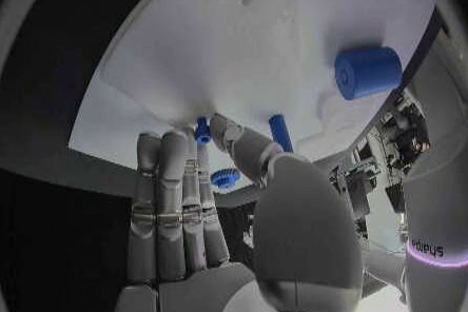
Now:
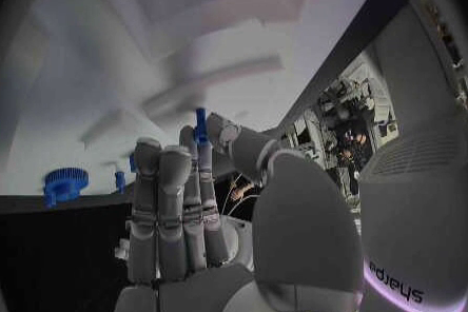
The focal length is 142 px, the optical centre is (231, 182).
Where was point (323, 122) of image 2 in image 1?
[383, 135]
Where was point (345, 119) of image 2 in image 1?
[404, 129]
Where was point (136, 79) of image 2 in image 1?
[304, 133]
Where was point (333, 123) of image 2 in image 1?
[394, 135]
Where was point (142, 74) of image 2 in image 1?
[307, 132]
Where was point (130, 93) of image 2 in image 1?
[298, 137]
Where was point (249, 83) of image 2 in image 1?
[340, 133]
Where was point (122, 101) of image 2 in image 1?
[294, 140]
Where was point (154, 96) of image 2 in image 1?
[304, 139]
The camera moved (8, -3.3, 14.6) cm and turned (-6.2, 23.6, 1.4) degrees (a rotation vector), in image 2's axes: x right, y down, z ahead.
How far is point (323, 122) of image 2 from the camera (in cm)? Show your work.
In image 1: (383, 135)
Lens distortion: too large to triangulate
Depth ≈ 203.1 cm
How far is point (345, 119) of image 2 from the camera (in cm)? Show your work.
In image 1: (404, 129)
Lens distortion: too large to triangulate
Depth ≈ 189.8 cm
